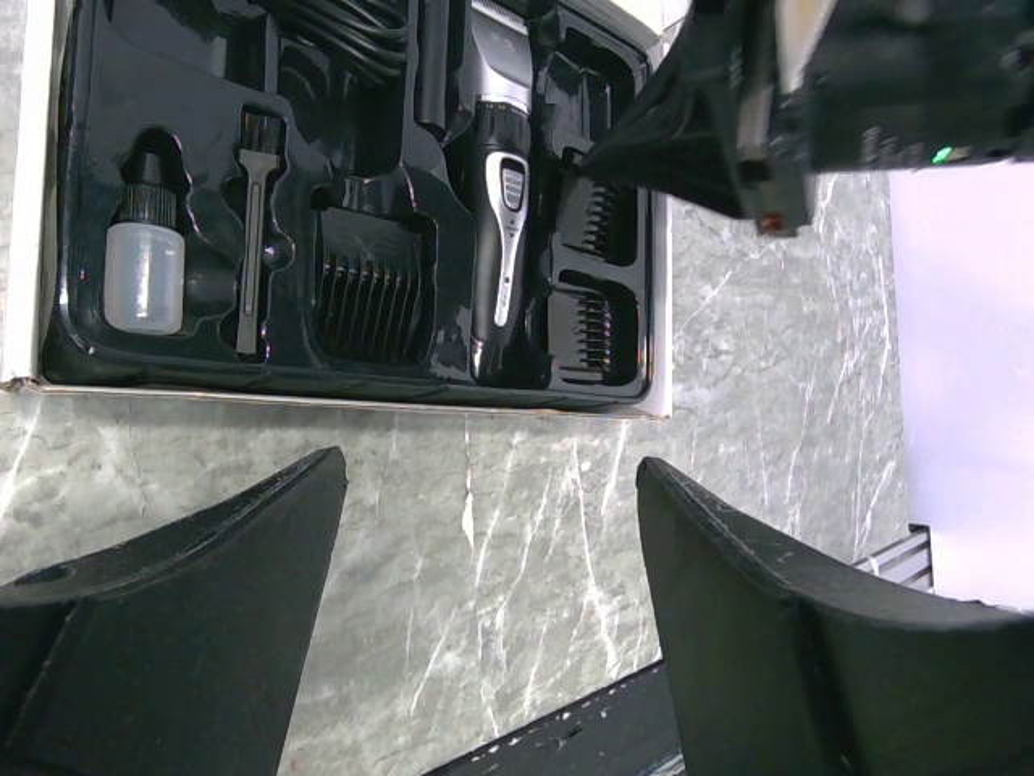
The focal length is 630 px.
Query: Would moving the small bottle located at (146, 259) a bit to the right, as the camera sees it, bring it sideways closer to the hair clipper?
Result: yes
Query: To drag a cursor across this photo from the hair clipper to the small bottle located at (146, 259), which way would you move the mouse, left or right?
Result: left
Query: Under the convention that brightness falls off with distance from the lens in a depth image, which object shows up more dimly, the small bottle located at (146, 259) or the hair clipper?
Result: the hair clipper
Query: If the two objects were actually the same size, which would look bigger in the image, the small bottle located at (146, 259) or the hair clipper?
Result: the small bottle
